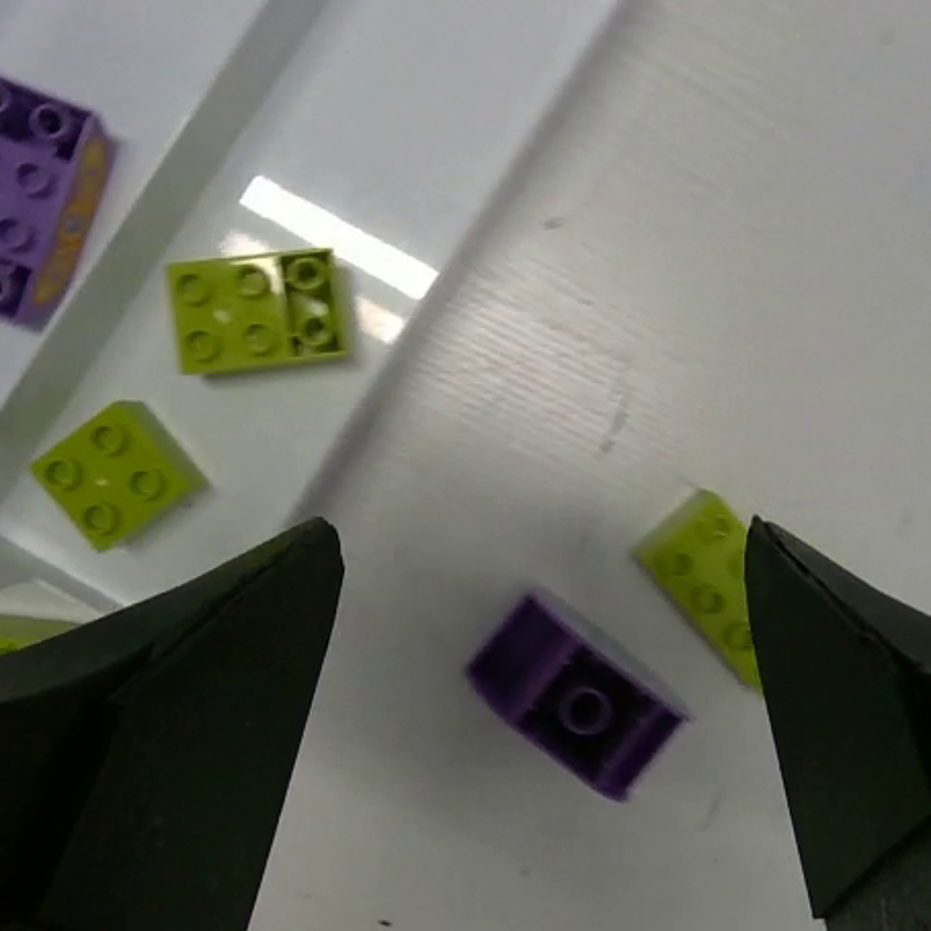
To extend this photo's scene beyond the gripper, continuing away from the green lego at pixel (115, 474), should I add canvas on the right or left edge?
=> right
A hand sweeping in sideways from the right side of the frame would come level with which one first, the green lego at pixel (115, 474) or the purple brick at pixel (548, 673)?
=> the purple brick
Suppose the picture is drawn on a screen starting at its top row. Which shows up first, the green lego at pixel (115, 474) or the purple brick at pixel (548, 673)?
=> the green lego
